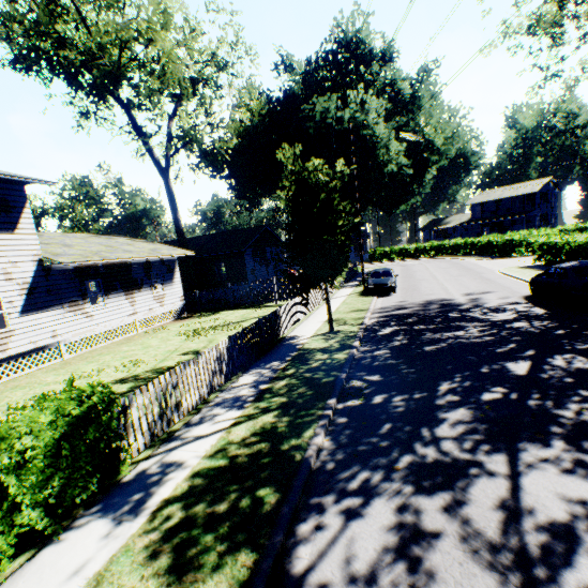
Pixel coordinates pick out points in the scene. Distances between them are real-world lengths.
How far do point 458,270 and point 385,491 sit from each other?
30802mm

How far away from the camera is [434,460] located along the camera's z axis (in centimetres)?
556

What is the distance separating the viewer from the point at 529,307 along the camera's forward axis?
14891 millimetres

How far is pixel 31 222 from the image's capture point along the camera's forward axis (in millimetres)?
15223

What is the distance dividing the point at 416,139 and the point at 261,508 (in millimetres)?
40453

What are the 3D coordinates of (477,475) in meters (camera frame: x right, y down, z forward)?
(2.74, 2.73, 5.09)

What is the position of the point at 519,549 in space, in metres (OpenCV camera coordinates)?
(2.55, 2.91, 3.80)

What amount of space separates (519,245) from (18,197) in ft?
143

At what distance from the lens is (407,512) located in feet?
14.8

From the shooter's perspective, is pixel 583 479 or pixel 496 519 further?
pixel 583 479

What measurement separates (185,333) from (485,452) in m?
16.0

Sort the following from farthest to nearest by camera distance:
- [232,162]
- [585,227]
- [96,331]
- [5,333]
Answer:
1. [585,227]
2. [232,162]
3. [96,331]
4. [5,333]

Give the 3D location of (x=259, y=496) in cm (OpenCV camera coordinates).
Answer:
(-52, 306, 500)

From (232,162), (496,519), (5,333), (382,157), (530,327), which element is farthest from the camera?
(232,162)

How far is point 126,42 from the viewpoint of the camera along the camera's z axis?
69.1ft

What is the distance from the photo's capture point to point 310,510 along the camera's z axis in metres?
4.76

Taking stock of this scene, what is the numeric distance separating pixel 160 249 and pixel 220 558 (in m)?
22.3

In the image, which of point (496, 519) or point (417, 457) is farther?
point (417, 457)

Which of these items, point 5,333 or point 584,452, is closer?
point 584,452

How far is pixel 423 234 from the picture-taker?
2864 inches

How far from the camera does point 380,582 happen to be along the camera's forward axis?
3.60m

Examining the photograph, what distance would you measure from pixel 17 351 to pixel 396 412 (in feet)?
50.1

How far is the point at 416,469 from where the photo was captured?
5.37 m
